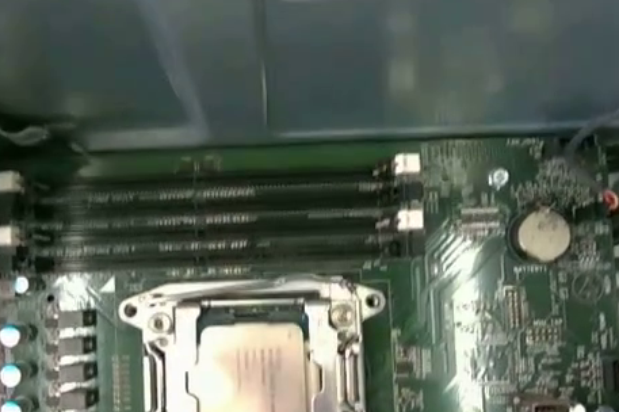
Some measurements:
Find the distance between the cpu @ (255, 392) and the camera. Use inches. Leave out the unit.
7.9
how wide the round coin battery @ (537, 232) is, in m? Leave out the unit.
0.021
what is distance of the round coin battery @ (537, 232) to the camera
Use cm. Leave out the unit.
20.4
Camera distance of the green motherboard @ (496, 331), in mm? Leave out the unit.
208
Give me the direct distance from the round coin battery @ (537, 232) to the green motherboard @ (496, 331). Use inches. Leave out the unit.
1.6
